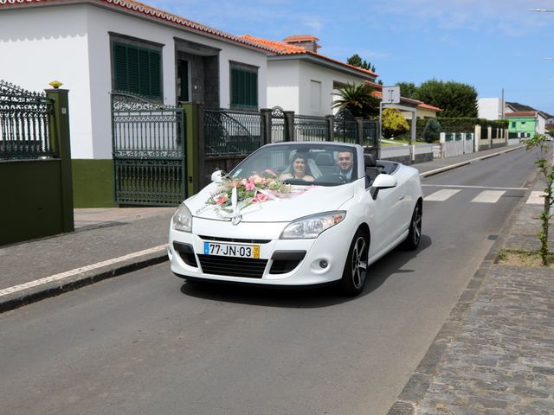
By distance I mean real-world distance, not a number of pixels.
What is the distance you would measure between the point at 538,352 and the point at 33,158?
752 cm

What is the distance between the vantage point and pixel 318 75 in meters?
27.6

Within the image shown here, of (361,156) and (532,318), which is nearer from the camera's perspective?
(532,318)

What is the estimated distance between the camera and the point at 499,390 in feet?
11.8

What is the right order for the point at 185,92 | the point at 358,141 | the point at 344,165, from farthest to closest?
the point at 358,141 → the point at 185,92 → the point at 344,165

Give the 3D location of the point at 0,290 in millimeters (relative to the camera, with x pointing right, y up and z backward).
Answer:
(-2781, -840, -5996)

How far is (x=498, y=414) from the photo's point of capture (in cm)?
328

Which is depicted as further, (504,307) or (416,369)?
(504,307)

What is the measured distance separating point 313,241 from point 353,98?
23.2 m

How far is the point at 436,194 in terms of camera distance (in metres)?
17.0

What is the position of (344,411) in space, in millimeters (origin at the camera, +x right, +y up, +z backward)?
(395, -1205, -3510)

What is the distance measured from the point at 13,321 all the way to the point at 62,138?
4.67 metres

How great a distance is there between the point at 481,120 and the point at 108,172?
185 ft

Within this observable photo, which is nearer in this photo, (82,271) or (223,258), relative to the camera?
(223,258)

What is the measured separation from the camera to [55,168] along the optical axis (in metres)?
9.40

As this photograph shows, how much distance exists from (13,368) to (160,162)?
9.56 m

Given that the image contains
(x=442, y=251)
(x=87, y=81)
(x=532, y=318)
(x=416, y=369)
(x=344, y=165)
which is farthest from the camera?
(x=87, y=81)

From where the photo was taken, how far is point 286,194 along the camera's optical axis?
6.05 metres

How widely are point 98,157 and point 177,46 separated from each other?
4875 mm

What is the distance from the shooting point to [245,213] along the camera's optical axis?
573 cm

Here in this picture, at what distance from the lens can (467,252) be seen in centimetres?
855

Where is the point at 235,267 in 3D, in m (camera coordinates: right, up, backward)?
(-0.38, -0.56, -5.58)

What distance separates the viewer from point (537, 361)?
4.07m
